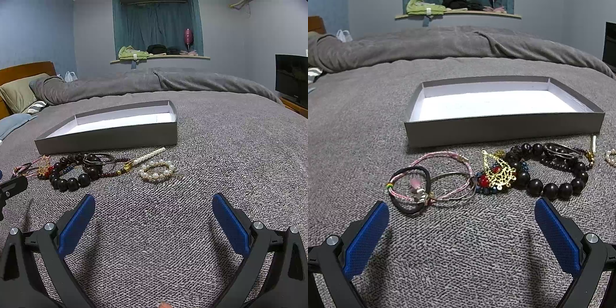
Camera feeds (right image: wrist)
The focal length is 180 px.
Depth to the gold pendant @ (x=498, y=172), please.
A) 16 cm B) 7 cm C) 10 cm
A)
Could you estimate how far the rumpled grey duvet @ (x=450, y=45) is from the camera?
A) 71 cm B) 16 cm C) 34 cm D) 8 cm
A)
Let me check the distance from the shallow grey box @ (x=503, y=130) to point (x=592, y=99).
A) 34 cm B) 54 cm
A)
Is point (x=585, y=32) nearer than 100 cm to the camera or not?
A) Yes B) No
B)
